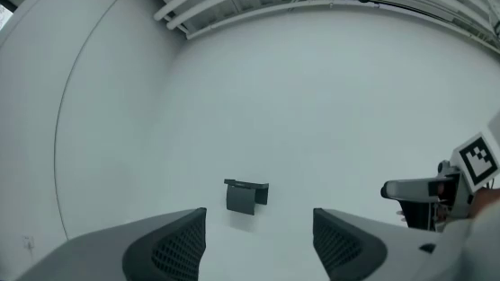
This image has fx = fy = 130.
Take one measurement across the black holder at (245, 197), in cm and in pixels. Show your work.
Actual span ≈ 17.7 cm
Edge pixels: (226, 195), (266, 200)
Apparent span = sqrt((266 - 226)^2 + (200 - 195)^2) = 40 px
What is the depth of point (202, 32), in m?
1.130
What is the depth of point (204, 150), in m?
0.759
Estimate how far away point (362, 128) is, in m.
0.534
